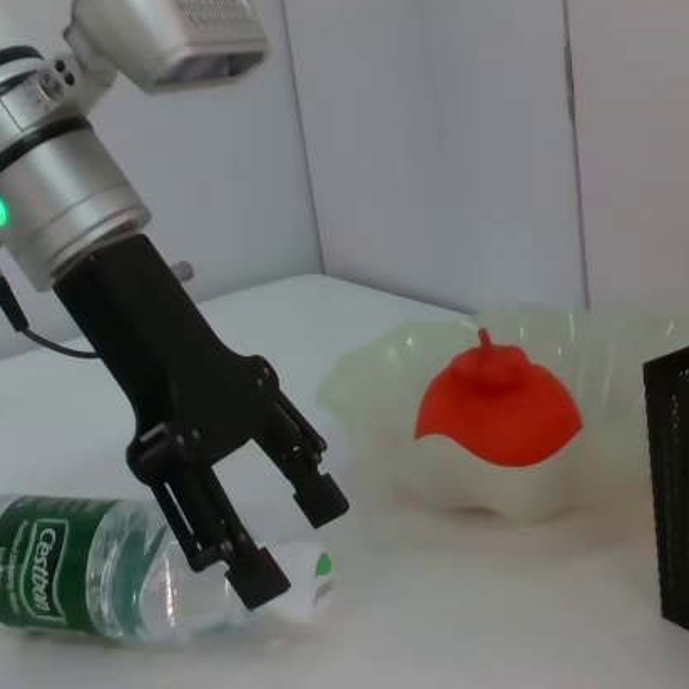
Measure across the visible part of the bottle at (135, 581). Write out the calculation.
Real size: about 5.7 cm
Edges: (130, 641), (143, 503)
Apparent size = sqrt((143 - 130)^2 + (641 - 503)^2) = 139 px
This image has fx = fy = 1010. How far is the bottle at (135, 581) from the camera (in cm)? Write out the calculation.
Distance = focal length * real size / apparent size = 1010 * 5.7 / 139 = 41.4 cm
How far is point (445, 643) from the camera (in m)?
0.418
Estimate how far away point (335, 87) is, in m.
0.945
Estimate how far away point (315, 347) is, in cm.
81.4
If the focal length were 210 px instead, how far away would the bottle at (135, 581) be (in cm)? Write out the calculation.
Distance = focal length * real size / apparent size = 210 * 5.7 / 139 = 8.6 cm
